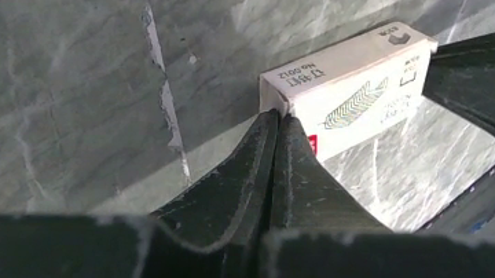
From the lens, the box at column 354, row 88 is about 0.16 m away.
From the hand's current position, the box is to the right.
